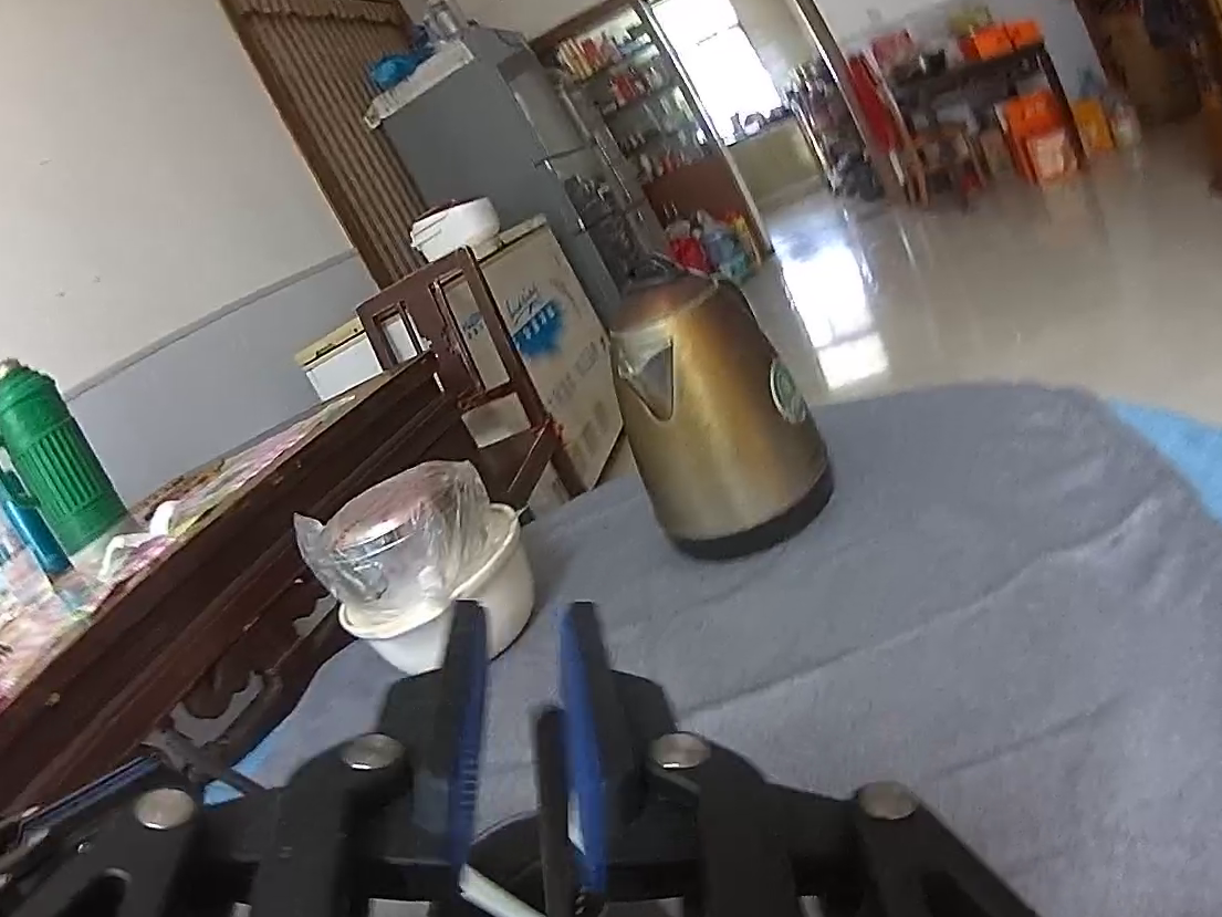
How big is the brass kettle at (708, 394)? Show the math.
Actual span ≈ 21.7 cm
Opposite edges: (664, 275), (764, 546)
Span in pixels = √((764 − 664)² + (546 − 275)²) = 289 px
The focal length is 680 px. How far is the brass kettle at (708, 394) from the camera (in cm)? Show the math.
Distance = focal length × actual span ÷ span in pixels = 680 × 21.7 ÷ 289 = 51.1 cm
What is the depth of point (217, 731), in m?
0.591
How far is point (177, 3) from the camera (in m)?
2.009
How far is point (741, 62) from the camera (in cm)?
386.9
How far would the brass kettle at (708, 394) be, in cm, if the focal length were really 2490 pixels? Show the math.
Distance = focal length × actual span ÷ span in pixels = 2490 × 21.7 ÷ 289 = 187.0 cm
